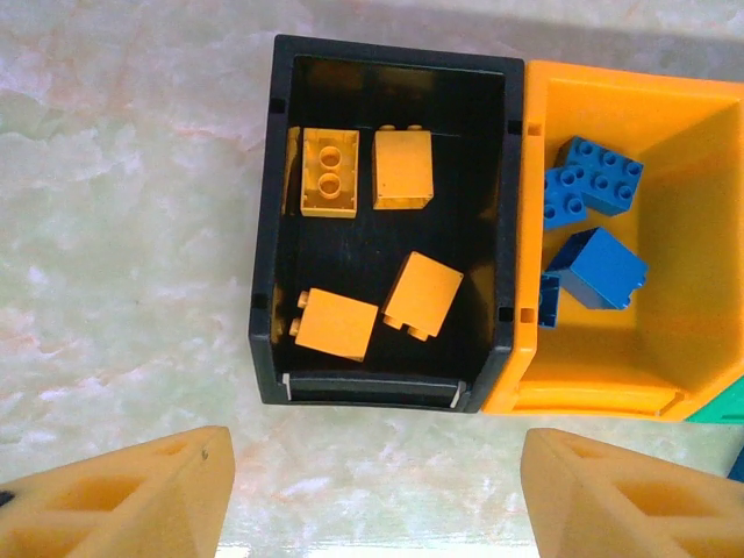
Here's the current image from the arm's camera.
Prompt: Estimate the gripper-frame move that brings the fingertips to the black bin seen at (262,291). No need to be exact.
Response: left by 52 millimetres, down by 32 millimetres, forward by 105 millimetres

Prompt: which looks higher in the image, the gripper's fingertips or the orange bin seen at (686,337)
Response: the orange bin seen at (686,337)

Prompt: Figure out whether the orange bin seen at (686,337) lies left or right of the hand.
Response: right

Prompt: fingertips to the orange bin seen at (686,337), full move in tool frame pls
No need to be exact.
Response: right by 171 millimetres, down by 79 millimetres, forward by 139 millimetres

